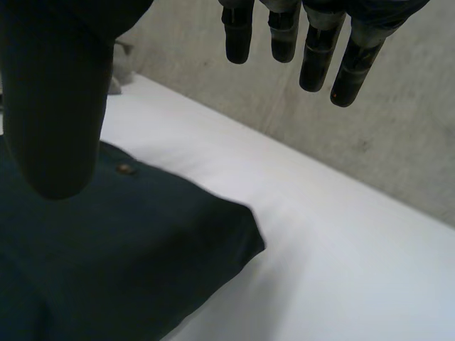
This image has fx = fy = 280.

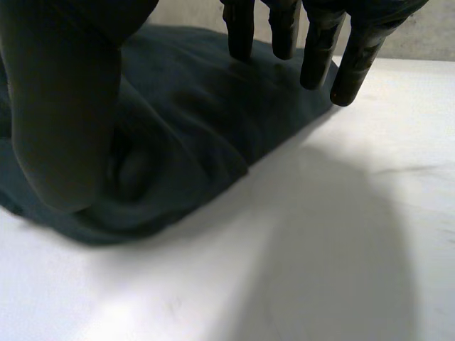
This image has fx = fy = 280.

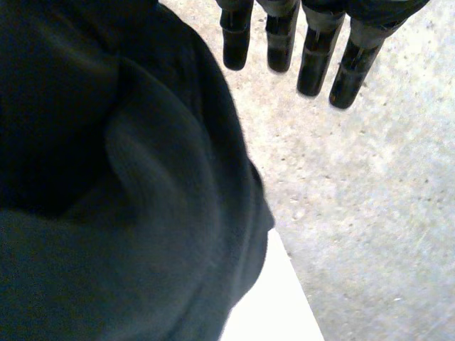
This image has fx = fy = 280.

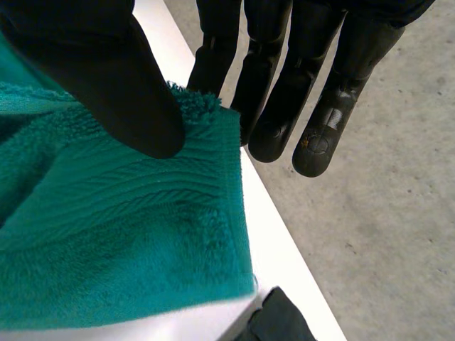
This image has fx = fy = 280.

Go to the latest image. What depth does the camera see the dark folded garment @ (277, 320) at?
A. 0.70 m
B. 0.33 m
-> B.
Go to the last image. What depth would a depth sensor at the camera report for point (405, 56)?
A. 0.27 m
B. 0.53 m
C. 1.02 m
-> B.
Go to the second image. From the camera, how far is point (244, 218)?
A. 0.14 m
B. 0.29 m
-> A.
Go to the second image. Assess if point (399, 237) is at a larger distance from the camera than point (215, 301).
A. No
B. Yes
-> B.
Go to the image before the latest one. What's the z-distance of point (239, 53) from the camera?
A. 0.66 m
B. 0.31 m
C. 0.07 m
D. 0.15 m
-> D.
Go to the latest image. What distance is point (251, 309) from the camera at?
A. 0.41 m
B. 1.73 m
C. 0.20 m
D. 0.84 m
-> A.
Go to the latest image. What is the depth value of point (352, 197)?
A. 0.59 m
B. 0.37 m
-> A.
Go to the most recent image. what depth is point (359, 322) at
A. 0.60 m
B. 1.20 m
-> A.
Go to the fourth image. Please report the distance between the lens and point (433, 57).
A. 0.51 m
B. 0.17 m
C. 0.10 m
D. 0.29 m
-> A.
